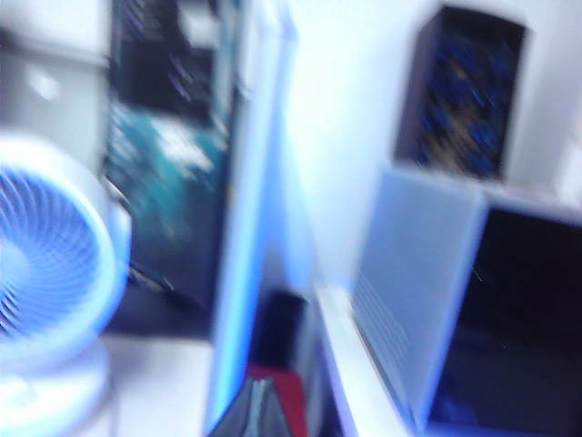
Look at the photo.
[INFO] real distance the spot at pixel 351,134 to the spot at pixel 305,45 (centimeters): 22.7
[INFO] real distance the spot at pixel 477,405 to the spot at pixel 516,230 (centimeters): 18.9
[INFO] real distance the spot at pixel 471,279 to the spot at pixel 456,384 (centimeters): 11.3
